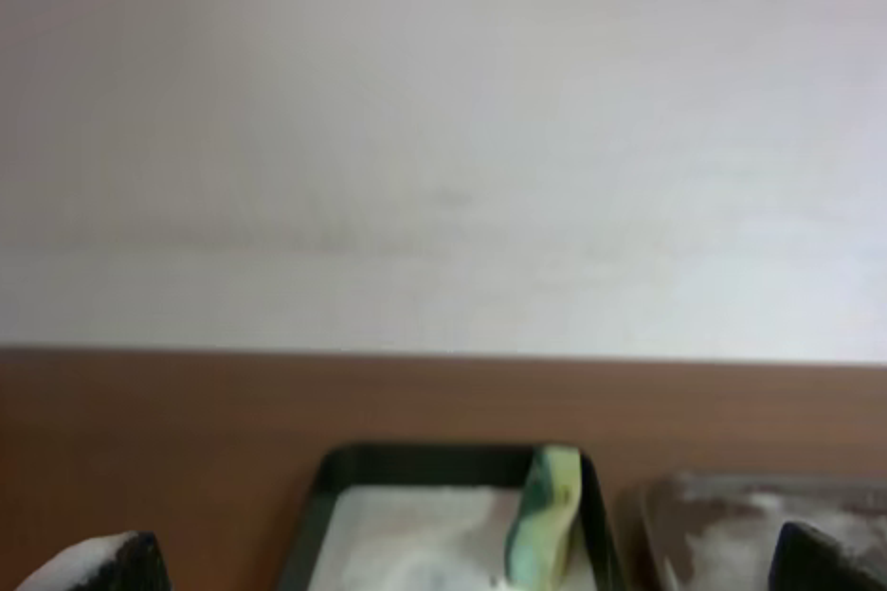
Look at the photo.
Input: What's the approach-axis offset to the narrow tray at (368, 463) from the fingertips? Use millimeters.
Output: roughly 288 mm
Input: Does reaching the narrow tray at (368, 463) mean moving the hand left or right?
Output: left
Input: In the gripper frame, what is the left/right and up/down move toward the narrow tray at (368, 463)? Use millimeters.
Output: 76 mm left, then 201 mm down
